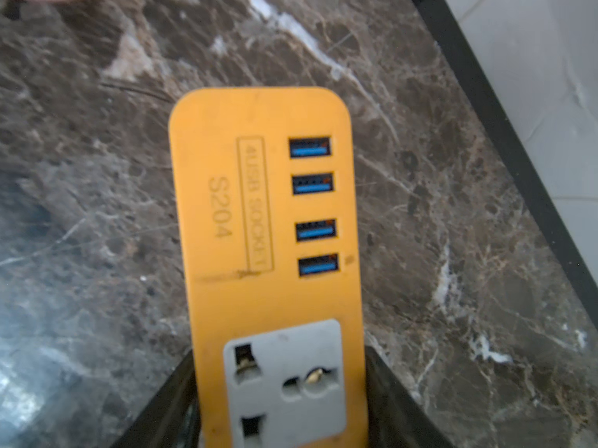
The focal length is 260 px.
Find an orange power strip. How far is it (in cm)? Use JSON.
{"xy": [264, 223], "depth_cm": 6.8}
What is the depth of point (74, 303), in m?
0.087
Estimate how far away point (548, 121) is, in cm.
14.3
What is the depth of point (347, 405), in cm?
7.7
